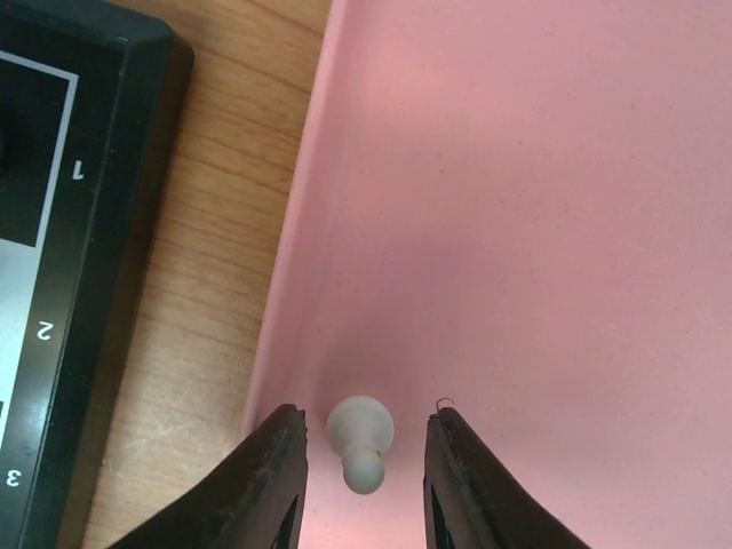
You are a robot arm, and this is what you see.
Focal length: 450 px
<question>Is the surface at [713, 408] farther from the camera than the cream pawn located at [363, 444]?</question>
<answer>Yes</answer>
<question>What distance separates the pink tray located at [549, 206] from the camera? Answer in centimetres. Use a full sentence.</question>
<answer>In this image, the depth of the pink tray located at [549, 206] is roughly 10.3 centimetres.</answer>
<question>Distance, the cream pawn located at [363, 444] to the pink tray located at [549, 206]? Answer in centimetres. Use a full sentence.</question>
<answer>From the cream pawn located at [363, 444] to the pink tray located at [549, 206] it is 6.7 centimetres.</answer>
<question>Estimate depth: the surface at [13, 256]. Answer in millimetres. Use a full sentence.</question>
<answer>The surface at [13, 256] sits 84 millimetres from the camera.</answer>
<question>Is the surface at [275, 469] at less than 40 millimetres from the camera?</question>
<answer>No</answer>
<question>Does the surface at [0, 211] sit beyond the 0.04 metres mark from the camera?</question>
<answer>Yes</answer>
